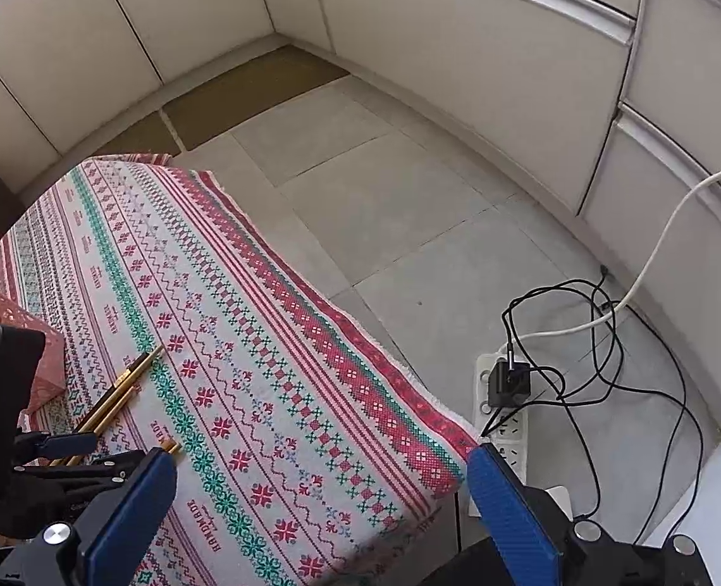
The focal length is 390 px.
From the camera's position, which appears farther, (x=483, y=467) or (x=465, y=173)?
(x=465, y=173)

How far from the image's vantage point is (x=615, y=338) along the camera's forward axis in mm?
505

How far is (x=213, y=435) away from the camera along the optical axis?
248mm

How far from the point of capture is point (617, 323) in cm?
52.0

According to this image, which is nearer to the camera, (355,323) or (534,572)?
(534,572)

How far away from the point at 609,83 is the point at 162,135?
109.4 cm

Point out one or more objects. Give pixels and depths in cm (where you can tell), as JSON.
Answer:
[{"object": "power strip", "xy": [504, 416], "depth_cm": 45.1}, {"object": "loose chopsticks", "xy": [121, 397], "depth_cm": 26.8}, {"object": "holder", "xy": [45, 359]}, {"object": "small table", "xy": [267, 372], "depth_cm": 26.6}]

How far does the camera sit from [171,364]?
0.926ft

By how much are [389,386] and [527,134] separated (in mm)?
477

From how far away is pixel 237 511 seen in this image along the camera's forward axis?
21.7cm

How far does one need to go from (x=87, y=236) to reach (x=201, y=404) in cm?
29.9

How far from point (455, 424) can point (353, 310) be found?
0.36m

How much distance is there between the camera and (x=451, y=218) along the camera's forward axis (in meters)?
0.66

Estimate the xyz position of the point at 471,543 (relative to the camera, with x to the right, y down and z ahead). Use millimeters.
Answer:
(145, 298, 393)

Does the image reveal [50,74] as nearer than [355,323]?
No

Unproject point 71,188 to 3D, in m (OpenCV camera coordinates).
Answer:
(-0.422, -0.176, 0.454)

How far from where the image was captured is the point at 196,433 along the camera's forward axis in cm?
25.0

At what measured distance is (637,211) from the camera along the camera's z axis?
0.41 metres
